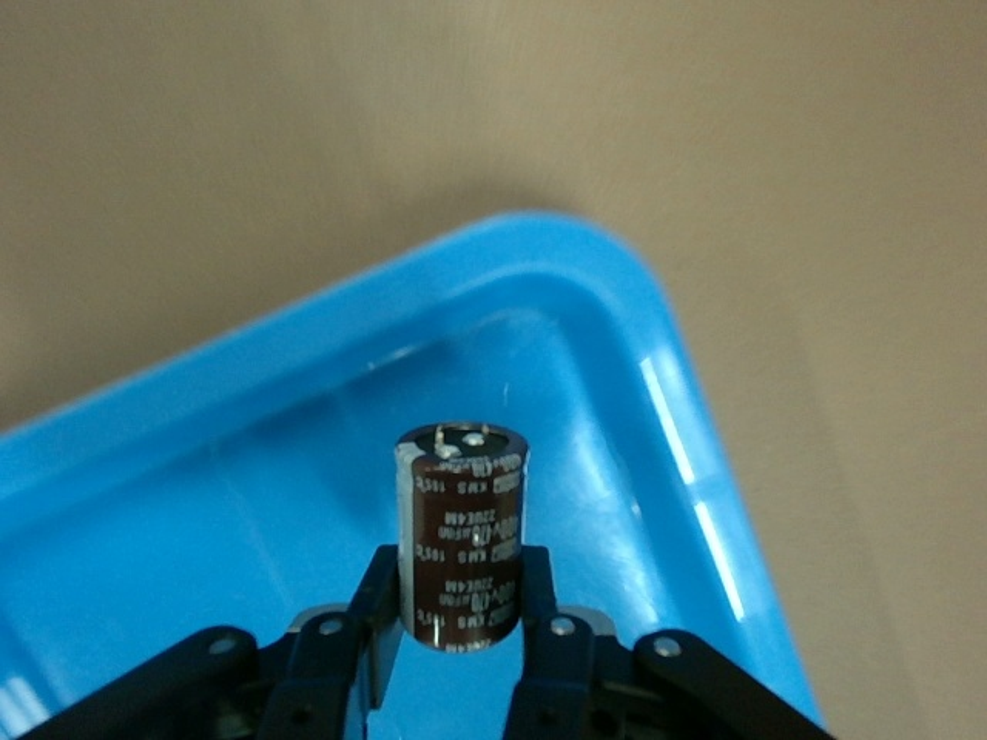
the dark brown cylindrical capacitor tip-to-tip length:
52 mm
the dark brown cylindrical capacitor_width:
27 mm
the blue tray z distance from camera:
176 mm
distance between the blue tray at pixel (232, 494) and the dark brown cylindrical capacitor at pixel (463, 526):
86 mm
